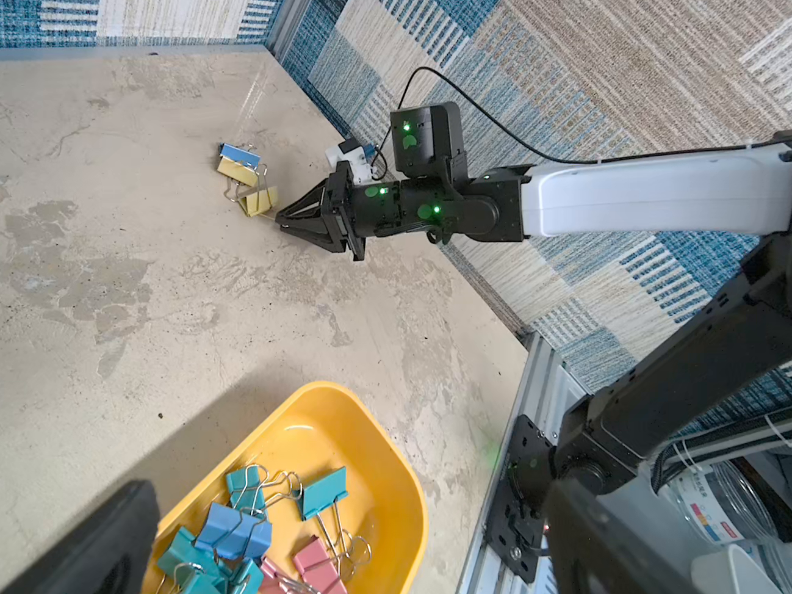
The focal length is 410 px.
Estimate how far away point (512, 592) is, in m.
0.435
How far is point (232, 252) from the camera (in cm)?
47.0
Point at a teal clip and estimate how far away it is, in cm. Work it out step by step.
Pixel: (324, 491)
Edge pixels: (301, 506), (345, 482)
Size in the image = √((345 - 301)² + (506 - 482)²) = 50 px
Actual size ≈ 4.5 cm
Depth = focal length · actual size / size in the image = 410 · 4.5 / 50 = 36.9 cm
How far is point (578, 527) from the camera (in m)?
0.084
